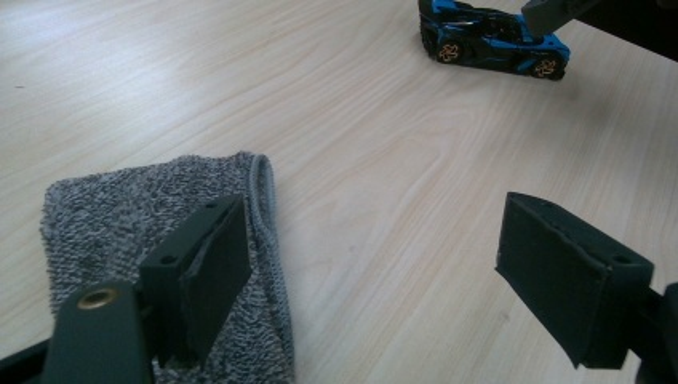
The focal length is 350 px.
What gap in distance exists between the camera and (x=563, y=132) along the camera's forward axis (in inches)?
10.97

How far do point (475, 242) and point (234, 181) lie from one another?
0.141 meters

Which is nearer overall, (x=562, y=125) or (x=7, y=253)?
(x=7, y=253)

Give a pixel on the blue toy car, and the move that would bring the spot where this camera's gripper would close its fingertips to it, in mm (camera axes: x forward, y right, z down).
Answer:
[493,40], offset (185, 124, -139)

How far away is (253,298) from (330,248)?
58 millimetres

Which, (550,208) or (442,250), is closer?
(550,208)

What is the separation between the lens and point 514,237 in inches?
3.47

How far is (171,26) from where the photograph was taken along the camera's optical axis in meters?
0.290

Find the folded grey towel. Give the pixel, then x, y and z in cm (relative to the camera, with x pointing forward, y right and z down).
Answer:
(160, 208), at (14.9, -7.7, 0.7)

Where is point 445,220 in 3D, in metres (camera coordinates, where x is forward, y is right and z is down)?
(0.211, 0.064, 0.017)

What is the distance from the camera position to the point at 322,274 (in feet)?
0.592

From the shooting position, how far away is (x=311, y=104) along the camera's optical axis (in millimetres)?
255

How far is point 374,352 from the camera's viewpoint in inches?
6.36

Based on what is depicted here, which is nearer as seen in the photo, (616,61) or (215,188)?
(215,188)

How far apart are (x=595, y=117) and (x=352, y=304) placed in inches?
10.82

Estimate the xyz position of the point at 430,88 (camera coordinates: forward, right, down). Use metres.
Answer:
(0.288, 0.076, -0.086)

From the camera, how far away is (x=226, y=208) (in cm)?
8.6

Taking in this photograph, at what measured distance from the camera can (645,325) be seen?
61 mm
